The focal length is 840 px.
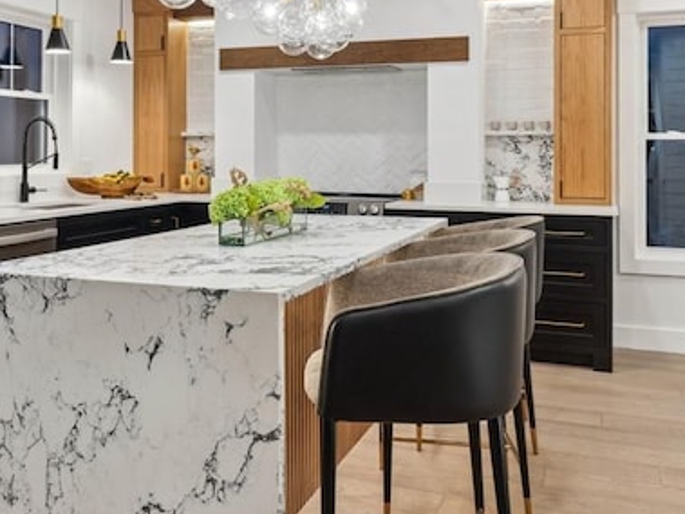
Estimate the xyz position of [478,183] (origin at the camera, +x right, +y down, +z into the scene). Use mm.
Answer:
(852, -465, 5409)

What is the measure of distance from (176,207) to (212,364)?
372 cm

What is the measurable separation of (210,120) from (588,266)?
9.57ft

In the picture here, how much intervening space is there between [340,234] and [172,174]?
3.33 m

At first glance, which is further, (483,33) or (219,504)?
(483,33)

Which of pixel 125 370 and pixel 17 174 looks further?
pixel 17 174

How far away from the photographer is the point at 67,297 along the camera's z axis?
2076 millimetres

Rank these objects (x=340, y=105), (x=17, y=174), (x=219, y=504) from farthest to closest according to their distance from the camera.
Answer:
1. (x=340, y=105)
2. (x=17, y=174)
3. (x=219, y=504)

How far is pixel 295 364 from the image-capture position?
9.26 ft

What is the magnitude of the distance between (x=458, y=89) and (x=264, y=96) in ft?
4.63

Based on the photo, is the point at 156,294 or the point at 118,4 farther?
the point at 118,4

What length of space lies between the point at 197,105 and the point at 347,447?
3541 mm

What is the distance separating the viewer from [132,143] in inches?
242

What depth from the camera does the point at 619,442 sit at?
3682 mm

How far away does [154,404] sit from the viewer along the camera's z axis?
6.66 ft

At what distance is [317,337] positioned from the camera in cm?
307

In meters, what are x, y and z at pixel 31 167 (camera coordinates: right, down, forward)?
(-1.99, -0.57, 5.26)

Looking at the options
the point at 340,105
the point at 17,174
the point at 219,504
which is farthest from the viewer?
the point at 340,105

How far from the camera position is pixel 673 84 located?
5.54m

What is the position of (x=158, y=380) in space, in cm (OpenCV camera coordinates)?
(-45, 30, 202)

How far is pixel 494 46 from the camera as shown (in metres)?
5.58

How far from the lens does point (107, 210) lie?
474 centimetres

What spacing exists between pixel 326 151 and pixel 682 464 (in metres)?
3.38
